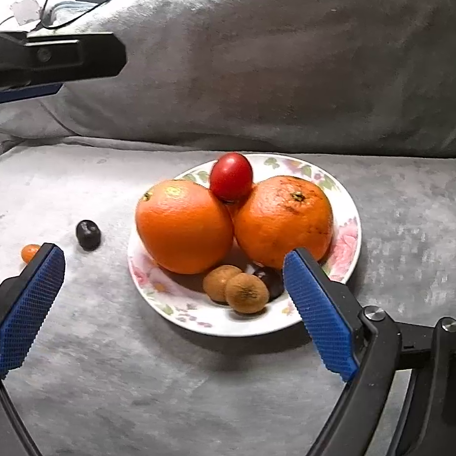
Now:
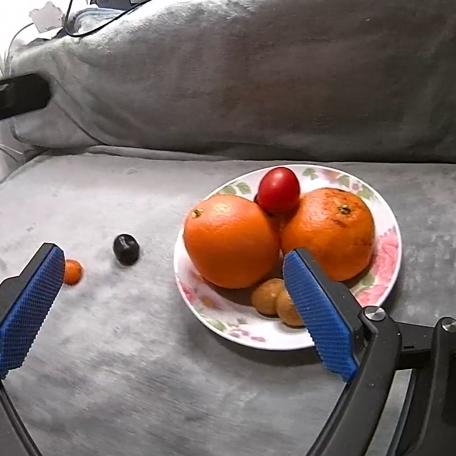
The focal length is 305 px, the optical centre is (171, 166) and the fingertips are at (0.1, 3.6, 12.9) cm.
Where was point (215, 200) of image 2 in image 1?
[166, 184]
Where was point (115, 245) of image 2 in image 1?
[78, 230]
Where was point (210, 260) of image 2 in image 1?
[160, 244]
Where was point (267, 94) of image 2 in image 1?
[232, 84]
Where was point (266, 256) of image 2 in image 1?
[217, 242]
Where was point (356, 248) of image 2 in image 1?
[309, 236]
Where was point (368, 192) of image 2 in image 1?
[330, 182]
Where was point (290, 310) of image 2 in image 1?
[236, 296]
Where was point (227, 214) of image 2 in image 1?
[176, 198]
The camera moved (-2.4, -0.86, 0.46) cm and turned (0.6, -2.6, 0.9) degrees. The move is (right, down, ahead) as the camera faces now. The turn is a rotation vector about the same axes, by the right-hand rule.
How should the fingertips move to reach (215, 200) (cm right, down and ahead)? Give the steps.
Match in image 1: (166, 184)
Lens distortion: small
Corrected for the turn = (166, 184) rotated by (-0.6, 2.6, -0.9) degrees = (180, 187)
Disparity in x = 180 − 215 = -35 px
Pixels from centre = 180 − 171 = 9 px
Depth = (focal length × move right − pixels from centre × move ahead) ÷ disparity = (305 × (-2.4) − 9 × 0.46) ÷ (-35) = (-732 − 4.14) ÷ (-35) = -736.14 ÷ (-35) = 21.0 cm
Right of the camera = (x − centre x) × depth ÷ focal length = (215 − 171) × 21.0 ÷ 305 = 3.0 cm
Down from the camera = (y − centre y) × depth ÷ focal length = (200 − 166) × 21.0 ÷ 305 = 2.3 cm
Offset = (right, down, depth) − fingertips = (3.0, 2.3, 21.0) − (0.1, 3.6, 12.9) = (2.9, -1.3, 8.1) cm
Between the fingers? no
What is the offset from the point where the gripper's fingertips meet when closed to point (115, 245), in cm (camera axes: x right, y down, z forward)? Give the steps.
Match in image 1: (78, 230)
Lens distortion: too large to triangulate
Depth ≈ 28.1 cm
Right of the camera ≈ -5.4 cm
Down from the camera ≈ 7.6 cm
Offset = (right, down, depth) − fingertips = (-5.4, 7.6, 28.1) − (0.1, 3.6, 12.9) = (-5.5, 4.0, 15.2) cm
Between the fingers? no
